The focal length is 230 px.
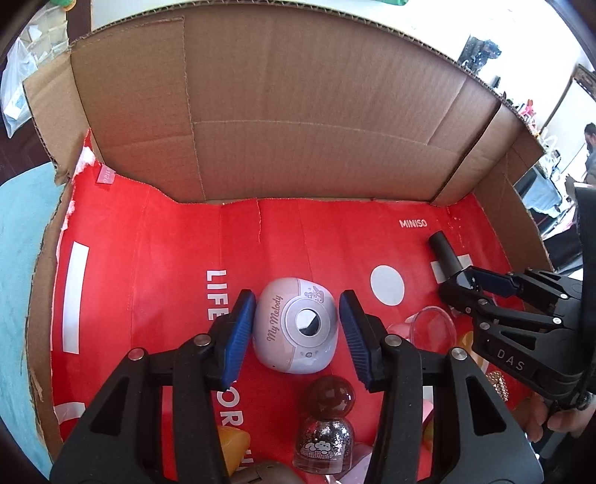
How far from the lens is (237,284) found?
13.6cm

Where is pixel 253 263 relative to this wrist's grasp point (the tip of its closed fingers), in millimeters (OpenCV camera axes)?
(-27, -19, 13)

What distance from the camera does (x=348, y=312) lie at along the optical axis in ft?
0.342

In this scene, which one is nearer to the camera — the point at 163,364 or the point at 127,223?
the point at 163,364

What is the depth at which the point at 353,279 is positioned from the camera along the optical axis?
15.3cm

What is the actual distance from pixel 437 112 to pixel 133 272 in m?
0.218

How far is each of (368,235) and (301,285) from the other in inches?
3.29

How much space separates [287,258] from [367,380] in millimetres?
94

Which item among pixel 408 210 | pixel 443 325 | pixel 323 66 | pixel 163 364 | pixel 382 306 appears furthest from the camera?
pixel 408 210

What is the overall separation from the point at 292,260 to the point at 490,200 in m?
0.228

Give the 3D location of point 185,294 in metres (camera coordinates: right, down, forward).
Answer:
(-0.067, 0.034, 0.125)

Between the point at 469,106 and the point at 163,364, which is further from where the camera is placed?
the point at 469,106

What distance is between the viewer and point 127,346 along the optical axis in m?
0.088

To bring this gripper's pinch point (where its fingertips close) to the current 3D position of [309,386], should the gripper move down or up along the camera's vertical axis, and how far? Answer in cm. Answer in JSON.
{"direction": "down", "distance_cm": 4.3}

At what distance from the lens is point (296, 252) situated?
0.497 ft

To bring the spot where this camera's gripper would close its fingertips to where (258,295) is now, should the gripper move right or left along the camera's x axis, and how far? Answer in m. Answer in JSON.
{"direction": "left", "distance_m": 0.022}

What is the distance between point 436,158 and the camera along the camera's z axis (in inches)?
6.21

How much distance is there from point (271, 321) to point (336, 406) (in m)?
0.055

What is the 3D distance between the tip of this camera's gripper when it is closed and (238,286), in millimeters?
35

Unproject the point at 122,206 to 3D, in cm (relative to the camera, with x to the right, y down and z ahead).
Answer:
(-10.9, -2.0, 11.3)

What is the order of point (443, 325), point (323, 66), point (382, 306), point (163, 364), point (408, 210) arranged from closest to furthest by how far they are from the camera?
point (163, 364) → point (323, 66) → point (443, 325) → point (382, 306) → point (408, 210)

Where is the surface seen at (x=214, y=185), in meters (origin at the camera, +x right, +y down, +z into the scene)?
(-0.057, -0.037, 0.151)

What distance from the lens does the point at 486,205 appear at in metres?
0.192

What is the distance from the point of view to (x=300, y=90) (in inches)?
4.04

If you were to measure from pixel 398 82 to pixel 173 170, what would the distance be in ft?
0.489

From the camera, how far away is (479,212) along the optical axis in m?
0.200

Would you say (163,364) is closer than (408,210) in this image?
Yes
